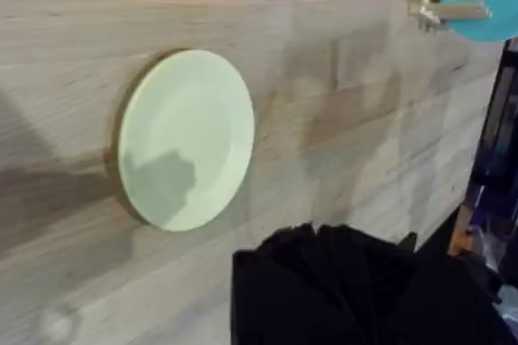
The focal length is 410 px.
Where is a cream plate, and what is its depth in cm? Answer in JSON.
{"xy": [187, 139], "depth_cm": 26.0}
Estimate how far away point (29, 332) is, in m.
0.217
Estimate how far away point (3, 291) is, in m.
0.200
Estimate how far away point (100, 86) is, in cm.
20.9
